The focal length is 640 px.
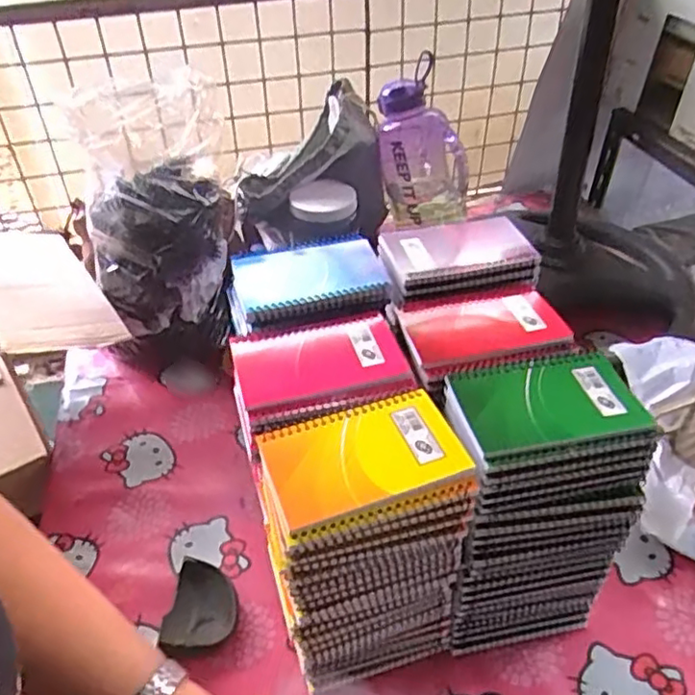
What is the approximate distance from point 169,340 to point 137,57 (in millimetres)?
400

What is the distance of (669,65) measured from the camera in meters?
1.011

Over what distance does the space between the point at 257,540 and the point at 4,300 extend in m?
0.419

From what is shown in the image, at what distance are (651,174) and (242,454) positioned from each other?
3.264 feet

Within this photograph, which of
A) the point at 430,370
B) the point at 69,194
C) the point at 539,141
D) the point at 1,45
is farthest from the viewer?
the point at 539,141

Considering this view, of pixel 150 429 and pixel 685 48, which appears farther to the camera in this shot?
pixel 685 48

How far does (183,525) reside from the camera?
26.87 inches

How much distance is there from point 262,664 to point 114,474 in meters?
0.283

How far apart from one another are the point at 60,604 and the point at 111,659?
0.045 m

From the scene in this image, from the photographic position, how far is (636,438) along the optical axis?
17.57 inches

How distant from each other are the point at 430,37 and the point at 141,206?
56.5 centimetres

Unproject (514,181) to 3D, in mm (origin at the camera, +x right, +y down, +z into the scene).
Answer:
(311, -310, 1189)

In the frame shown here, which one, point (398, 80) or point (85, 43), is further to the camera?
point (398, 80)

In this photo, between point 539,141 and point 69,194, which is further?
point 539,141

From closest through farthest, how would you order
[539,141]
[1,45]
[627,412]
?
[627,412] → [1,45] → [539,141]

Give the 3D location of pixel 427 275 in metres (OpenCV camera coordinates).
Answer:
(0.071, -0.064, 0.565)

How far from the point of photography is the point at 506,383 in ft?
1.606

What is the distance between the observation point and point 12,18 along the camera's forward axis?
2.642 feet

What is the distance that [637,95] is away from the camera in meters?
1.068

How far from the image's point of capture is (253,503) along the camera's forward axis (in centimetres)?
68.3

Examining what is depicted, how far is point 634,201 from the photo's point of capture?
4.369 feet

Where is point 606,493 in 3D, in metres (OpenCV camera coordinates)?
(0.191, 0.108, 0.474)

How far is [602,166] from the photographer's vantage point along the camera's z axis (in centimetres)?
116.1
